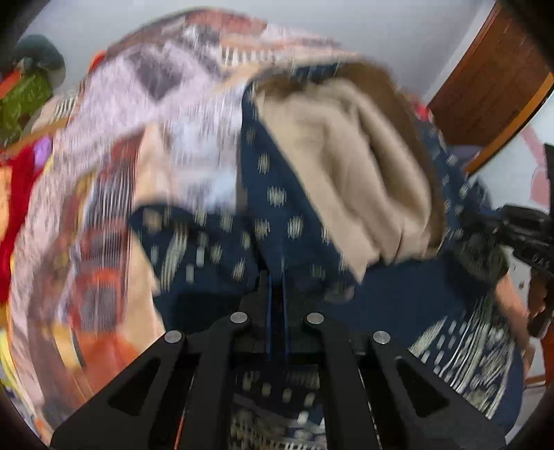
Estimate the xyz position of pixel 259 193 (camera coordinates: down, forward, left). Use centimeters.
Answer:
(-1.8, 12.9, 1.2)

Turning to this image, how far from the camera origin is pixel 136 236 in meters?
0.176

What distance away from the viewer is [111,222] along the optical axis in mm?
166

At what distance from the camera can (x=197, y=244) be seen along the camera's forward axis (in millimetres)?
184

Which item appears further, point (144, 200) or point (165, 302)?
point (144, 200)

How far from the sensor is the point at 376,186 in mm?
144

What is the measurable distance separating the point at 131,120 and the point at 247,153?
0.812ft

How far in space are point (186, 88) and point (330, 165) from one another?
0.280m

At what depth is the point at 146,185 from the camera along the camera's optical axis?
19.0cm

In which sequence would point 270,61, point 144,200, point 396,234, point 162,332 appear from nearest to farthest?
point 396,234 → point 162,332 → point 144,200 → point 270,61

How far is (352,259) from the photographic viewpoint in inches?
5.61

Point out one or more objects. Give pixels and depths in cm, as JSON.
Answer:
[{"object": "patterned blanket", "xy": [114, 145], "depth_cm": 18.8}]

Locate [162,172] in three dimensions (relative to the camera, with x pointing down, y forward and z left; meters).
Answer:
(-0.053, 0.195, 0.120)

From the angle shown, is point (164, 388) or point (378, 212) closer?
point (164, 388)

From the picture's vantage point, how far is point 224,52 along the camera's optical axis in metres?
0.303

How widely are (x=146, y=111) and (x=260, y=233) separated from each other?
0.287 metres

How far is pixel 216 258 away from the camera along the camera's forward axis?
0.589ft

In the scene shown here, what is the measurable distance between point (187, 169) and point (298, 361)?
0.650ft
